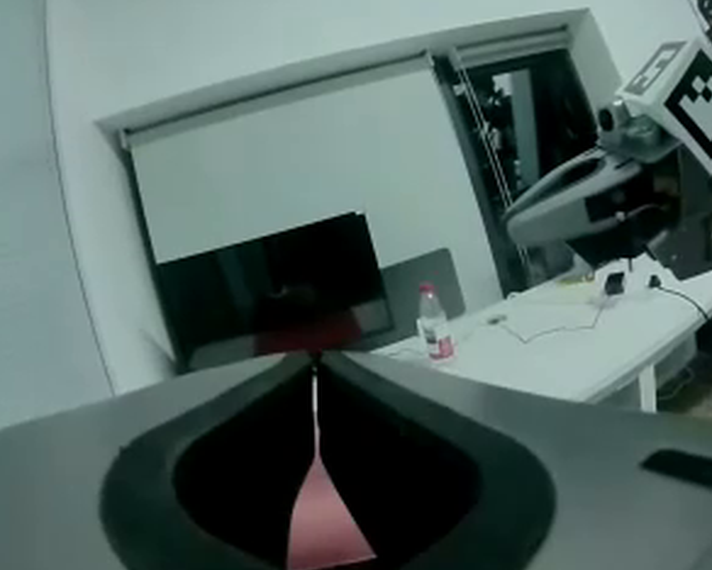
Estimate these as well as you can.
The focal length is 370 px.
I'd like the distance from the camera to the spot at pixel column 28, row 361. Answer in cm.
~60.8 cm.
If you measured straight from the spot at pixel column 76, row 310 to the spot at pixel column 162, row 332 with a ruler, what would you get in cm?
~53.8 cm.
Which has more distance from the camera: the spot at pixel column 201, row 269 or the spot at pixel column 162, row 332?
The spot at pixel column 162, row 332.
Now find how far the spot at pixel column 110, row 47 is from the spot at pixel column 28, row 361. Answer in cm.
~114.3 cm.
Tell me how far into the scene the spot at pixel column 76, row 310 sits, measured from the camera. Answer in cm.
~82.0 cm.
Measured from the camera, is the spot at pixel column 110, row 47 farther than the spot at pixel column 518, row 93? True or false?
False.
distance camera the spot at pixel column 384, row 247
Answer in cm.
~141.6 cm.
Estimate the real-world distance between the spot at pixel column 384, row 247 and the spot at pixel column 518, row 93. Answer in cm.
~103.1 cm.
